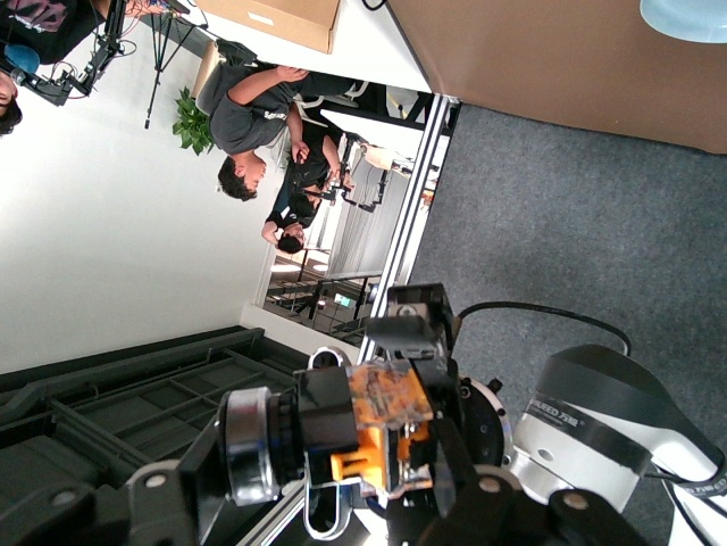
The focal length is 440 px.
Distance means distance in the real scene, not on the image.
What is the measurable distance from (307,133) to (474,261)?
1.67 m

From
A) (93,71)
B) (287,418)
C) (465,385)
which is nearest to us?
(287,418)

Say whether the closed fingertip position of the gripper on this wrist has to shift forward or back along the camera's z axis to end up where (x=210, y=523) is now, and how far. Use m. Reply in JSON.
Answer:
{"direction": "back", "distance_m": 0.036}

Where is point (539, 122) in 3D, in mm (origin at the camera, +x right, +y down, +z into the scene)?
(481, -426, 1220)

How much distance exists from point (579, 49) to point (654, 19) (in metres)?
0.17

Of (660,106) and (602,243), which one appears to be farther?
(602,243)

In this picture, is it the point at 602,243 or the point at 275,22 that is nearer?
the point at 275,22

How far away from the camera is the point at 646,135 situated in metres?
1.09

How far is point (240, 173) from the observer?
252.8 centimetres

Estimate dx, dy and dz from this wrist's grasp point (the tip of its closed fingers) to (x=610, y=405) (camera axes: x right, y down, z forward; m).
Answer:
(0.201, 0.042, 0.175)

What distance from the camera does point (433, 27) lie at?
0.85 m

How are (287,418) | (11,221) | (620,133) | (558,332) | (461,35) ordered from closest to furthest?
(287,418) < (461,35) < (620,133) < (558,332) < (11,221)

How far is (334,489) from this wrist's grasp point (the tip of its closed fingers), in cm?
4.3

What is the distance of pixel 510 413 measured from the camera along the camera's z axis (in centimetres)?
132.0

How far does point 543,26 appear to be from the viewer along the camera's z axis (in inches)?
28.75

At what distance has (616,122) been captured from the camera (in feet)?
3.49

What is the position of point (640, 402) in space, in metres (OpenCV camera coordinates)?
(0.211, 0.098, 0.336)

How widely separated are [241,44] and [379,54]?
0.52m

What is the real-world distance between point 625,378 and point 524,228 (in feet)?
3.19

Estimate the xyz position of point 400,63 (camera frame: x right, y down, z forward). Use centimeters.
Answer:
(8.5, -53.1, 109.8)

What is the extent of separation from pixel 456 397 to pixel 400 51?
0.95 m

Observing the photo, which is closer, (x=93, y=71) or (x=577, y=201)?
(x=93, y=71)

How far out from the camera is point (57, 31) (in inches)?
53.11

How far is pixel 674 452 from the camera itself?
1.149ft

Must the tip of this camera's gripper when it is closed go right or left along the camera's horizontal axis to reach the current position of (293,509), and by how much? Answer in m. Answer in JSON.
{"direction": "left", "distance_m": 0.177}

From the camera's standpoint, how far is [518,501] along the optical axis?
10.9cm

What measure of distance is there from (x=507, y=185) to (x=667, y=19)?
2.206 ft
